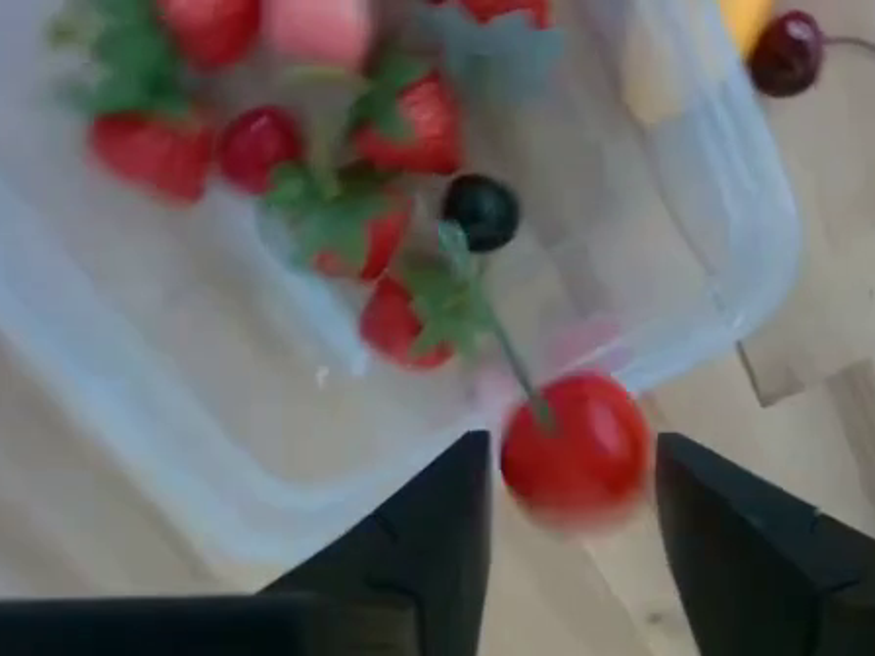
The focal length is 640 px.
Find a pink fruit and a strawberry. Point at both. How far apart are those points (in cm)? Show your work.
Pink fruit: at (318, 28), depth ≈ 16.2 cm
Strawberry: at (404, 116), depth ≈ 16.8 cm
Offset in the image plane ≈ 2.9 cm
Depth offset = 16.8 - 16.2 = 0.6 cm
Total distance = sqrt(offset in the image plane^2 + depth offset^2) = sqrt(2.9^2 + 0.6^2) = 3.0 cm
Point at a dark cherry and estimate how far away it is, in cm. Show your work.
Location: (482, 204)
Edges: (455, 178), (507, 239)
Apparent size = sqrt((507 - 455)^2 + (239 - 178)^2) = 80 px
Actual size ≈ 2.4 cm
Distance from the camera = focal length * actual size / apparent size = 640 * 2.4 / 80 = 19.2 cm
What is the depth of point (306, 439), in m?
0.237
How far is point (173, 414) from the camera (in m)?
0.231
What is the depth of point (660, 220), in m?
0.215
